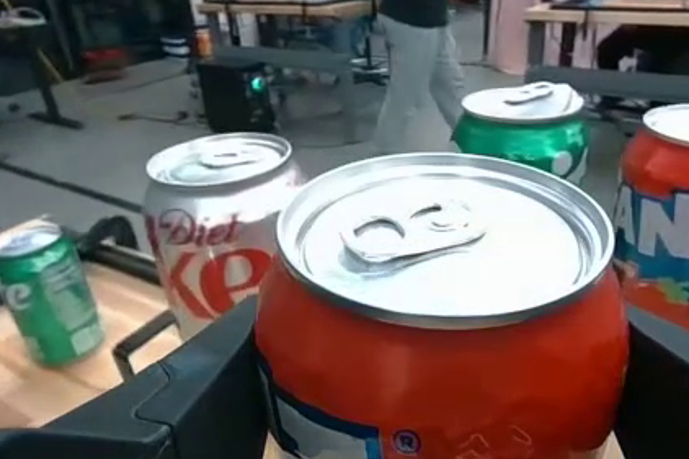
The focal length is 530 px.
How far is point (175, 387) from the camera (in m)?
0.068
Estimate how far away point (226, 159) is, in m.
0.203
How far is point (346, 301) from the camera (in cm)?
6.8
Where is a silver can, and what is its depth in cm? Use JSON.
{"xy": [227, 180], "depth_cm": 18.3}
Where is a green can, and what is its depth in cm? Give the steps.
Pixel: (35, 265)
Edges: (24, 231), (67, 361)
Size in pixels = √((67 - 24)² + (361 - 231)²) = 137 px
True size ≈ 12.6 cm
Distance = focal length × true size / size in pixels = 530 × 12.6 / 137 = 48.7 cm
